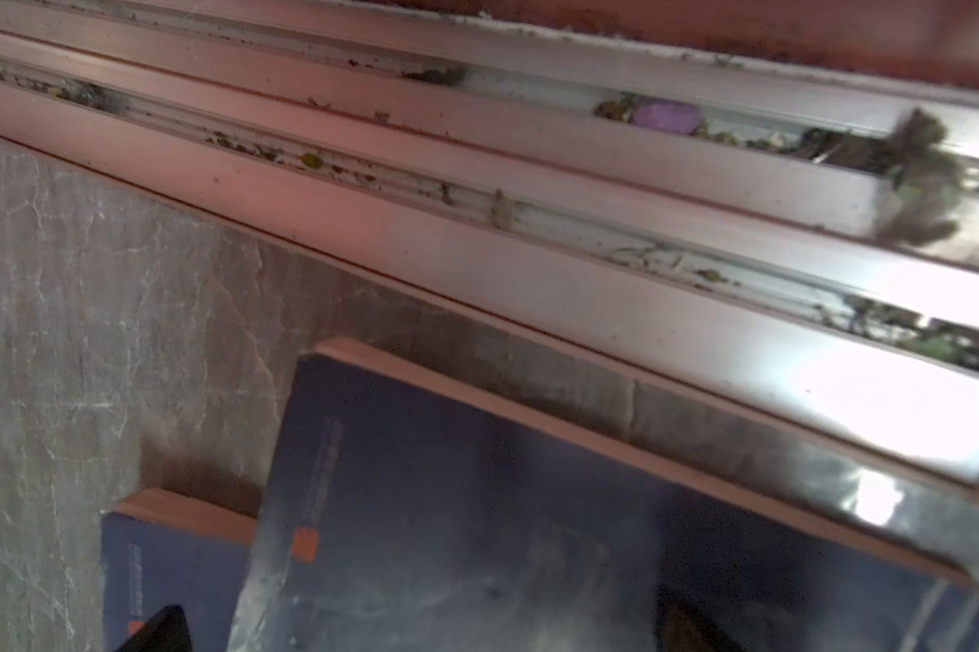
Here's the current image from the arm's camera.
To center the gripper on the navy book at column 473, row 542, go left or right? That's right.
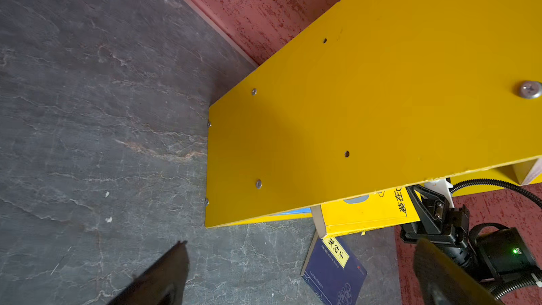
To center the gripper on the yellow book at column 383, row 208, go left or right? That's right.
